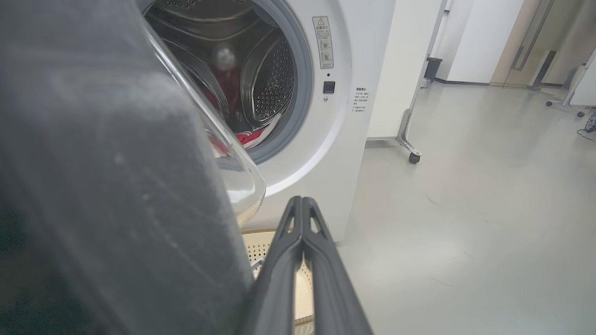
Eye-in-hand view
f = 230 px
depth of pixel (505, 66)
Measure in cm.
252.1 centimetres
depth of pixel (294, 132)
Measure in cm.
39.6 centimetres
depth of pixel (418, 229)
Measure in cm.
68.8 centimetres
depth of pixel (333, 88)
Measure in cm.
36.2 centimetres
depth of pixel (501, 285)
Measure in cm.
54.5 centimetres
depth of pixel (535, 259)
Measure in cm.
61.7 centimetres
